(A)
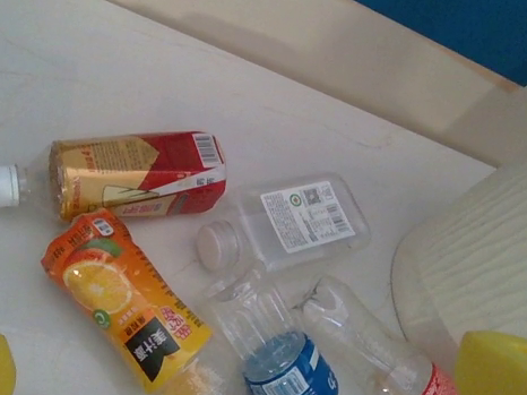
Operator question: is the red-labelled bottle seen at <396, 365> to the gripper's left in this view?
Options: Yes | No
No
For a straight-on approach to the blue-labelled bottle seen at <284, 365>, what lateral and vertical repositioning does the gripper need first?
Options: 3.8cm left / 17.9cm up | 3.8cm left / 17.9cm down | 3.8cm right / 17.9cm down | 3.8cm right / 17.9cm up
3.8cm right / 17.9cm down
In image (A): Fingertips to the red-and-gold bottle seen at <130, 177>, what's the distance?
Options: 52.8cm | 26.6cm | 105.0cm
26.6cm
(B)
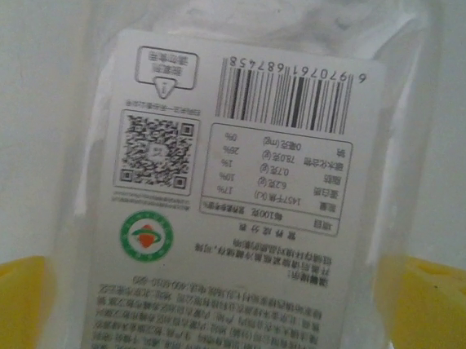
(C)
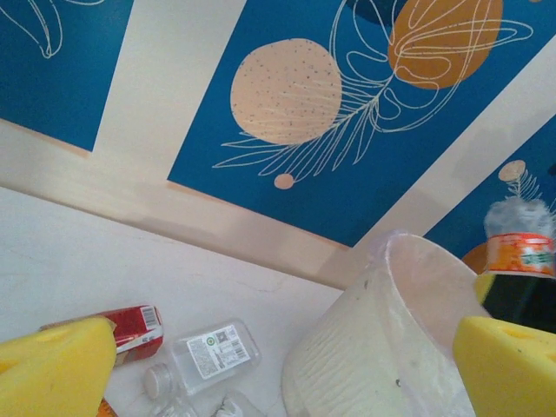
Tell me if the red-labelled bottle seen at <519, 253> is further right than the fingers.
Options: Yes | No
Yes
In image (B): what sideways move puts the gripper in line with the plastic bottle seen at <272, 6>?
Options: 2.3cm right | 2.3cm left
2.3cm right
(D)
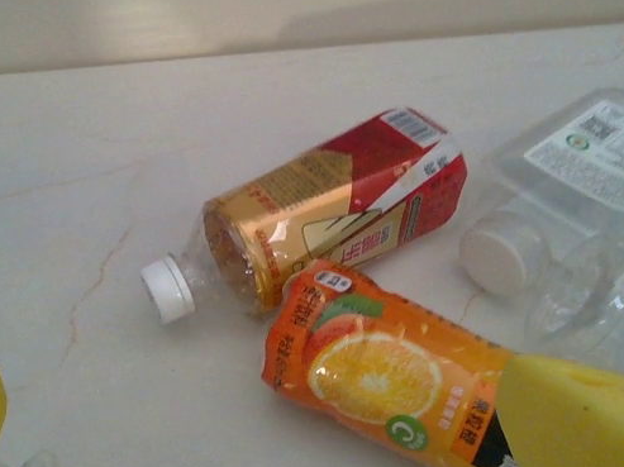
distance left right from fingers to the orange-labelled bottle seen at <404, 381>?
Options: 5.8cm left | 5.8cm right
5.8cm right
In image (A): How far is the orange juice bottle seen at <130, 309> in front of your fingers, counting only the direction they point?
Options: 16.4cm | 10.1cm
16.4cm
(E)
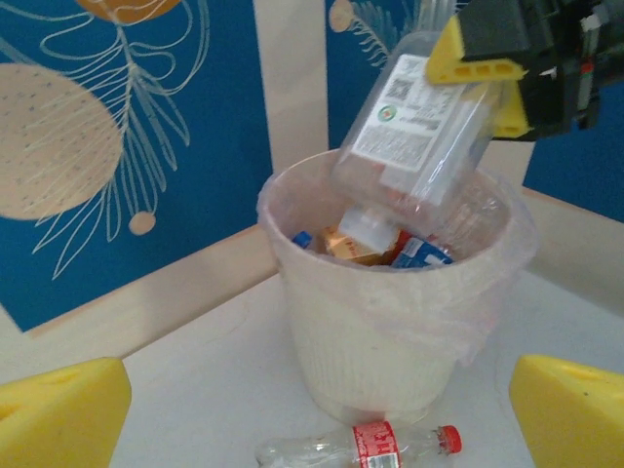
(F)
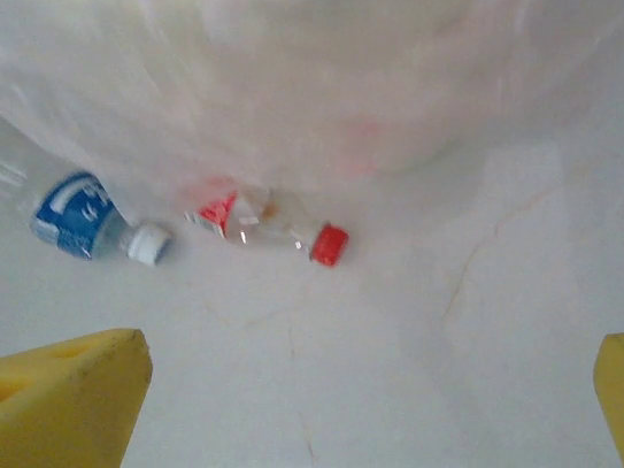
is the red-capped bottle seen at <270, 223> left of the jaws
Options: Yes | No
Yes
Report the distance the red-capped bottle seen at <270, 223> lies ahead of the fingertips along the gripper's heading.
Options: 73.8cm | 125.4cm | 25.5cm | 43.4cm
25.5cm
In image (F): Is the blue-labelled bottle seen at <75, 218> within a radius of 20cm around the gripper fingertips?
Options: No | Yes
No
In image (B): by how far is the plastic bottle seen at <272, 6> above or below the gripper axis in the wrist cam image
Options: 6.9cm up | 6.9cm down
6.9cm up
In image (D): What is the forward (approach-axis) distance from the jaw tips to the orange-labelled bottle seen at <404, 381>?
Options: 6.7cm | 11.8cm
6.7cm
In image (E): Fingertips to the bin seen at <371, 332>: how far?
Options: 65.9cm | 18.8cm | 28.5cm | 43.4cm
28.5cm
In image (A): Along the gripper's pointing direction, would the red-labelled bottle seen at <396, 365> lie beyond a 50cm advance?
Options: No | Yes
No
